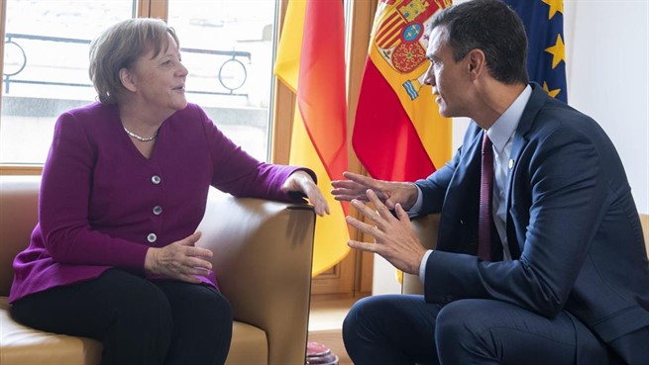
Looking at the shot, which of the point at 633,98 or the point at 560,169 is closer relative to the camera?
the point at 560,169

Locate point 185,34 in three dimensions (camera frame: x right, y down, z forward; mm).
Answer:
(-585, -626, 3445)

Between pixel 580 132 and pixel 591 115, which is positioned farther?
pixel 591 115

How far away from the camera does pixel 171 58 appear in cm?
220

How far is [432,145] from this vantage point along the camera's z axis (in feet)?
9.91

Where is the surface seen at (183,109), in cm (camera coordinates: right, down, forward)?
(-40, -21, 232)

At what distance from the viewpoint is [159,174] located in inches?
84.5

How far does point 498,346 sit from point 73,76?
2.21 m

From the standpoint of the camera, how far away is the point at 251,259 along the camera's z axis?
219 cm

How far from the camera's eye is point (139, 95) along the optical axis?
218 cm

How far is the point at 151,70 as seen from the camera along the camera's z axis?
216 cm

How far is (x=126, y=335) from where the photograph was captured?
1.87 metres

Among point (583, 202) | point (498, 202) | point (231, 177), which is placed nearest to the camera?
point (583, 202)

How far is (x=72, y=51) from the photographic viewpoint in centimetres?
325

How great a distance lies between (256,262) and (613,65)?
2.16m

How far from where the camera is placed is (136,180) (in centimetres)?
211

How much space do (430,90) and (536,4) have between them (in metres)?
0.51

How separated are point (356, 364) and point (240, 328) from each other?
311 millimetres

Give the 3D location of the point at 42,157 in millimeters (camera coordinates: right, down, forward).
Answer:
(-1125, -99, 3258)

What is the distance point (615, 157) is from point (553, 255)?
0.91 feet

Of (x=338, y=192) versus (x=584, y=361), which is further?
(x=338, y=192)

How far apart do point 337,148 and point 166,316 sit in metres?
1.17

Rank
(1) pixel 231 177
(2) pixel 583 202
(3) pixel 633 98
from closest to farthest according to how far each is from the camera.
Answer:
1. (2) pixel 583 202
2. (1) pixel 231 177
3. (3) pixel 633 98
